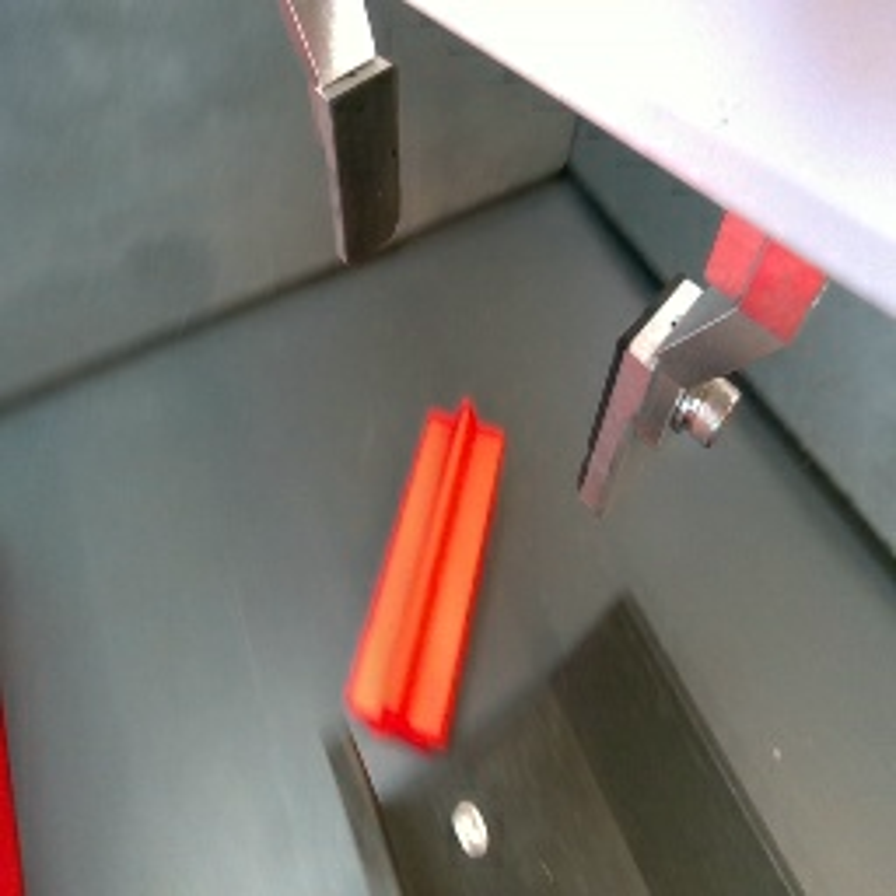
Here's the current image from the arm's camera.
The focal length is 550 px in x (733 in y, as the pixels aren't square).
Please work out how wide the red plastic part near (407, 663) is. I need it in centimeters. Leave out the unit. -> 3.7
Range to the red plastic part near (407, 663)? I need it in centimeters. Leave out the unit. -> 18.5
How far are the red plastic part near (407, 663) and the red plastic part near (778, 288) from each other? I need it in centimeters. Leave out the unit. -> 13.9
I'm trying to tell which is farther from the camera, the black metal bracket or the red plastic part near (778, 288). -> black metal bracket
